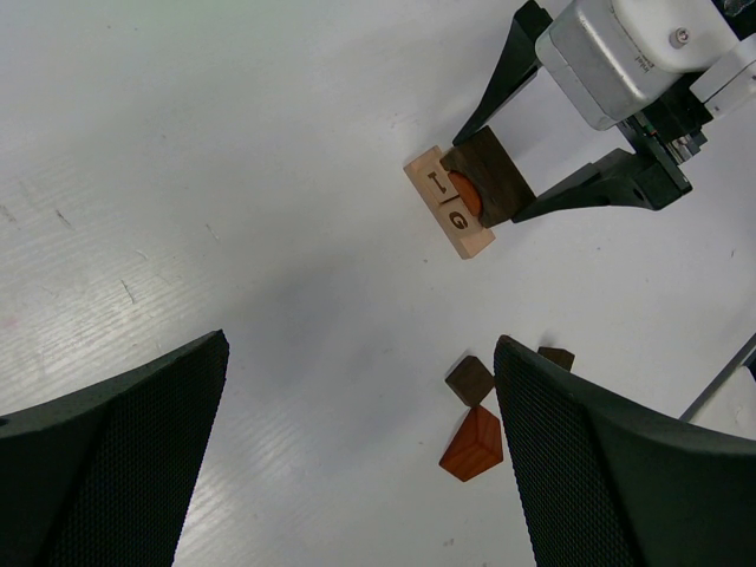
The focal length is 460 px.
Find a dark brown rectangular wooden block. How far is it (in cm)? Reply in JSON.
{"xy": [470, 380], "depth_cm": 36.2}
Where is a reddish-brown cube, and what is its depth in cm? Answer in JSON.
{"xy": [474, 451], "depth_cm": 35.0}
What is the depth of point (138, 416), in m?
0.096
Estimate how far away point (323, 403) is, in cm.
33.3
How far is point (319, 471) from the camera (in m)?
0.329
